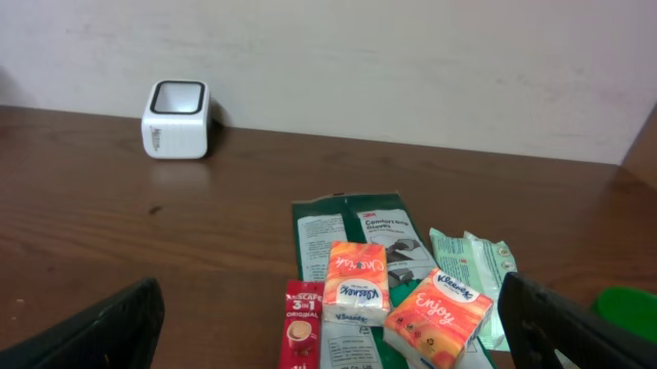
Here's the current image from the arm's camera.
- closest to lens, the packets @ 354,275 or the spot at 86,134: the packets @ 354,275
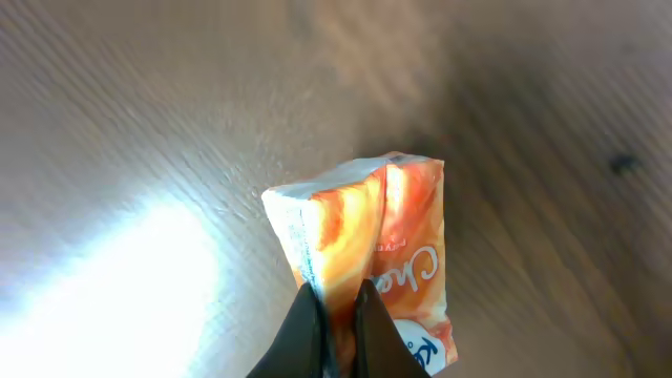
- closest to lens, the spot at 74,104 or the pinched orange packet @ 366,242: the pinched orange packet @ 366,242
